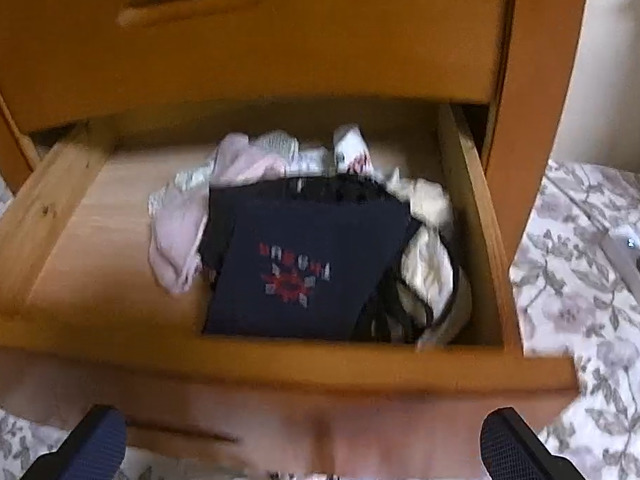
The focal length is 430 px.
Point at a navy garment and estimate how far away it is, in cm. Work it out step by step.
Position in the image: (301, 265)
Opposite edges: (222, 259), (386, 271)
Size in the image = sqrt((386 - 222)^2 + (271 - 259)^2) = 164 px
Physical size ≈ 9.1 cm
Distance = focal length * physical size / size in the image = 430 * 9.1 / 164 = 23.9 cm
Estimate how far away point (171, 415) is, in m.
0.188
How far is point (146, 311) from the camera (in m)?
0.287
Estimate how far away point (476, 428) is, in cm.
15.8
